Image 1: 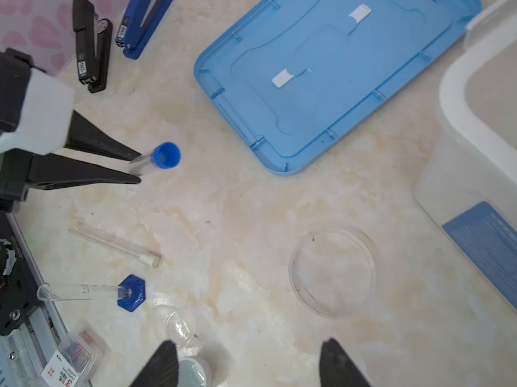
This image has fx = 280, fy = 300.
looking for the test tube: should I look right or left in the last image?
Left
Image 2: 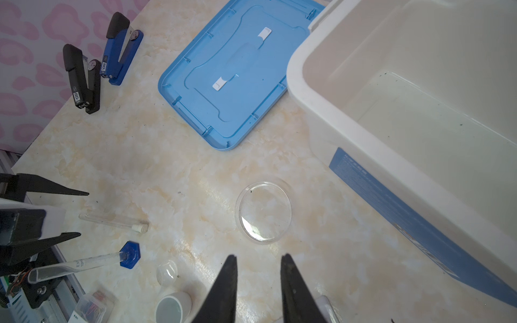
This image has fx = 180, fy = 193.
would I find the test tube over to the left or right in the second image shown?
Left
